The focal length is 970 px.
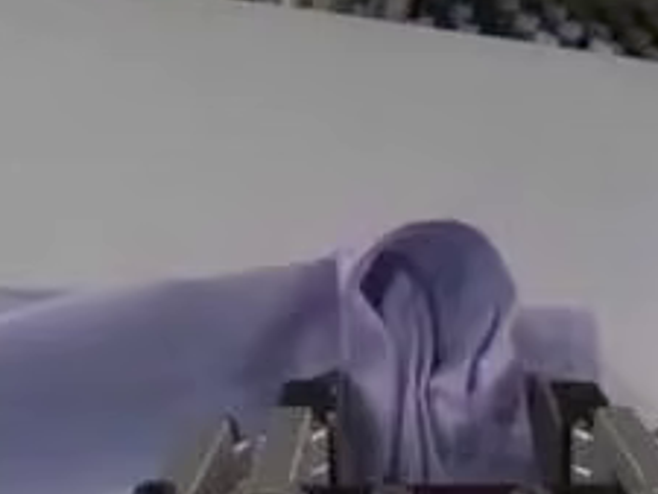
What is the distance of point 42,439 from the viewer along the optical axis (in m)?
0.260

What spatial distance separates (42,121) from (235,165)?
7.7 centimetres

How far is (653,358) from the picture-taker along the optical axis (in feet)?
1.120

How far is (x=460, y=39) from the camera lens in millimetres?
552

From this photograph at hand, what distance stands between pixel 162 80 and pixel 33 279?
0.498 feet

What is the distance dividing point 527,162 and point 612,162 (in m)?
0.051

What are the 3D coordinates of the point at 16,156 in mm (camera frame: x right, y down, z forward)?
(-113, -33, 355)

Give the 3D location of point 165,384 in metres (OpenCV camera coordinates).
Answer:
(-0.045, 0.038, 0.277)

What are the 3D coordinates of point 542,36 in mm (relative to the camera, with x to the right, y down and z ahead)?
(273, -268, 1201)

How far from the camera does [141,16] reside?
0.479 meters

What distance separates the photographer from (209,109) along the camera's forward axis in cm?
41.7

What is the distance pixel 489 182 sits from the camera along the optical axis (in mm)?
419

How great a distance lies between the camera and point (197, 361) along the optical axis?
27.9 centimetres

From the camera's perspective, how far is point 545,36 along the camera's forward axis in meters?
1.200

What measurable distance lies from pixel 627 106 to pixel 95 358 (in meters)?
0.363

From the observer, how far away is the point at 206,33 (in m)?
0.481

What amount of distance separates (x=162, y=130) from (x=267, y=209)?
0.206ft

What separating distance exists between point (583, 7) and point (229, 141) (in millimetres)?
1148

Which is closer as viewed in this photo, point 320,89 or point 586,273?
point 586,273
